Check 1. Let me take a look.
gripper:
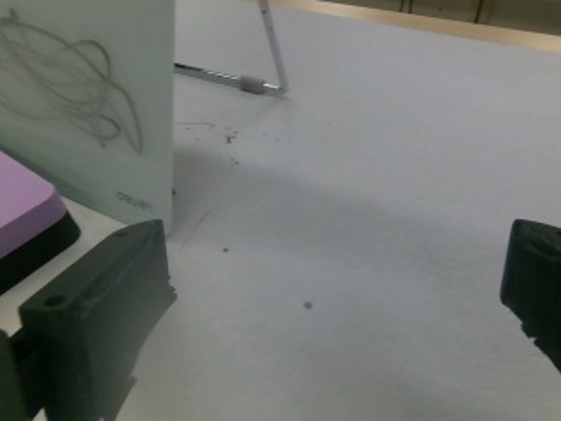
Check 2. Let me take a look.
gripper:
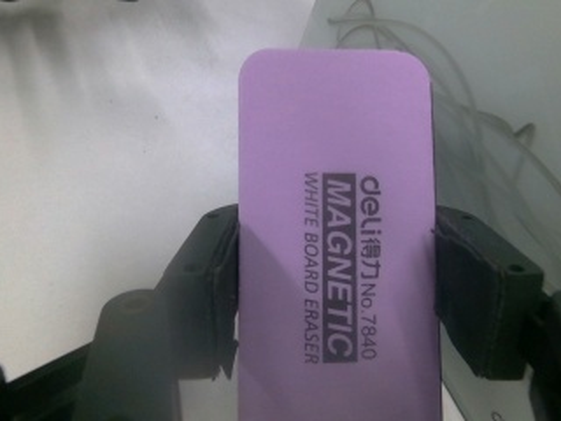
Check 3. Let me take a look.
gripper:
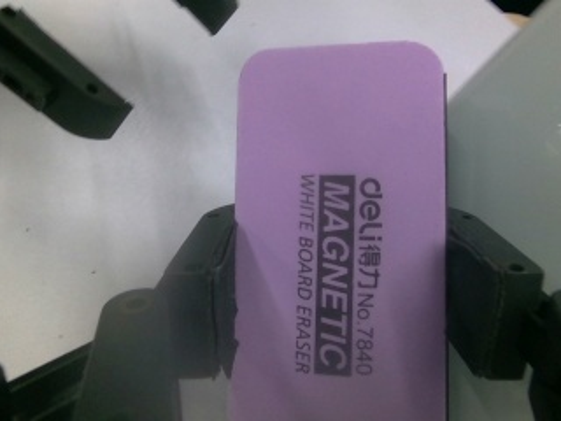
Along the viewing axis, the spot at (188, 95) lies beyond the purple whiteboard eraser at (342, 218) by 13.9 centimetres.
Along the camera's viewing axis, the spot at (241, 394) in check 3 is 8.7 centimetres out.
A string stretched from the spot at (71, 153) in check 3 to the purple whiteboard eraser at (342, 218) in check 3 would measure 15.1 centimetres.
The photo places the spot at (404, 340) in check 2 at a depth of 8.0 centimetres.
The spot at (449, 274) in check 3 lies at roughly 7.9 centimetres from the camera.
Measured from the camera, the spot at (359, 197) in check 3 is 8.0 centimetres away.
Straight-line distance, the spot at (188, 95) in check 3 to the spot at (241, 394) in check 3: 17.7 centimetres.
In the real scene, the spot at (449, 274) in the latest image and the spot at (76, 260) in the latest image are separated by 13.5 centimetres, point to point.
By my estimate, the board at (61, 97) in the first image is 18.2 centimetres from the camera.
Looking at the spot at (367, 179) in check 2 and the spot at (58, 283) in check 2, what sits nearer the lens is the spot at (367, 179) in check 2.
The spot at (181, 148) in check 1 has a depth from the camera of 23.6 centimetres.
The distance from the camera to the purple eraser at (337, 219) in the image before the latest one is 8.2 centimetres.
